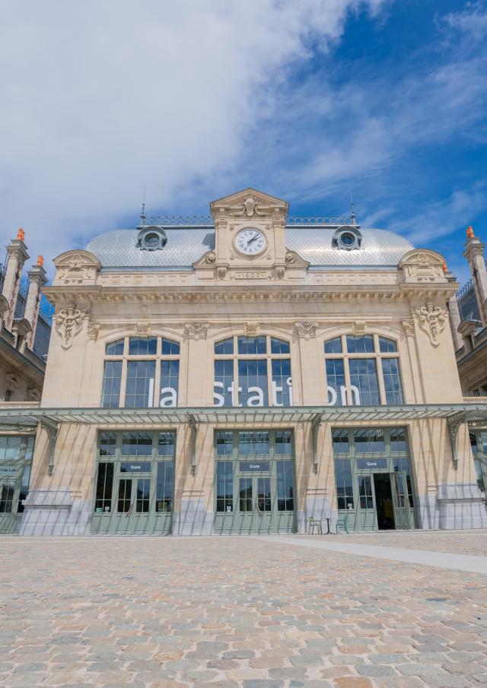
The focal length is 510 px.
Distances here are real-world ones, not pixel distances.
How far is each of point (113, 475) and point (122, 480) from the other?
1.67 ft

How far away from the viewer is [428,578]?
7.48m

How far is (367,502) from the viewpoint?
83.8 feet

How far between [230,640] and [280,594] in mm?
2382

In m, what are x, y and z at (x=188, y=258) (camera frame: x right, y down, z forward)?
(-3.45, -5.33, 31.64)

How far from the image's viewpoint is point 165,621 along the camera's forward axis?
5.07 meters

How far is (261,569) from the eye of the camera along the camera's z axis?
9.34m

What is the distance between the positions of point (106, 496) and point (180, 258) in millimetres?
14700

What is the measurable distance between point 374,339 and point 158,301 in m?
12.4

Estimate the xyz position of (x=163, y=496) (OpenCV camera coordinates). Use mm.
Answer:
(-4044, 7705, 25469)

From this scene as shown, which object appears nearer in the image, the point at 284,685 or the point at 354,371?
the point at 284,685

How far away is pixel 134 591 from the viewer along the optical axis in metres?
6.90

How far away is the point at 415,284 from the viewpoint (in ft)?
94.1

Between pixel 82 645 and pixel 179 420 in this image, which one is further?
pixel 179 420

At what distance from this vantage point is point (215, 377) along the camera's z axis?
90.4 feet

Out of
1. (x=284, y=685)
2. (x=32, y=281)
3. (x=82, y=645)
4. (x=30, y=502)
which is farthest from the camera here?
(x=32, y=281)

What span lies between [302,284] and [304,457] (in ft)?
31.5

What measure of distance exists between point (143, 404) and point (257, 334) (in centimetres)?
734

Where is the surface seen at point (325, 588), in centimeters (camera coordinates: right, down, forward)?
(111, 333, 687)

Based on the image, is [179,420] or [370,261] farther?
[370,261]

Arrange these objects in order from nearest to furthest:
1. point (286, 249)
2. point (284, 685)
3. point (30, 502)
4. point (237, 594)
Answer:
point (284, 685) < point (237, 594) < point (30, 502) < point (286, 249)

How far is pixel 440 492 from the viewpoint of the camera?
83.1 feet

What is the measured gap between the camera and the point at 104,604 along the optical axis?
5902mm
